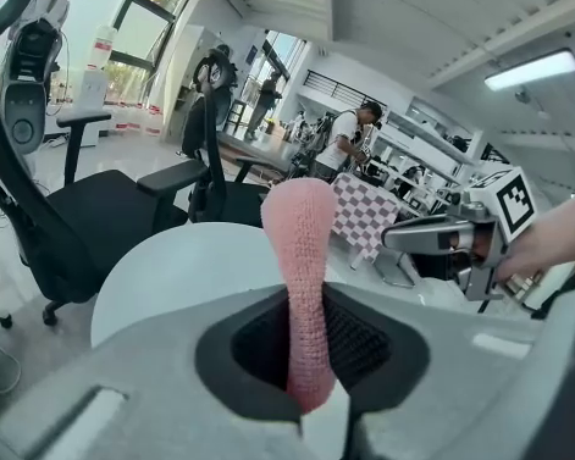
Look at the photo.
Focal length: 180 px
Between point x=447, y=88 and the cloth at x=300, y=289, the one lying at greater depth is point x=447, y=88.
Relative to the camera, point x=181, y=129 sits at a depth of nine feet.
The distance from the camera to point x=247, y=93 is thirteen feet.
Judging by eye, point x=452, y=104 is seven feet from the camera.
The scene depth at point x=375, y=270 is six feet.
A straight line from point x=452, y=104 to point x=181, y=129 would be sixteen feet long.
Point x=390, y=254 is at a depth of eight feet.
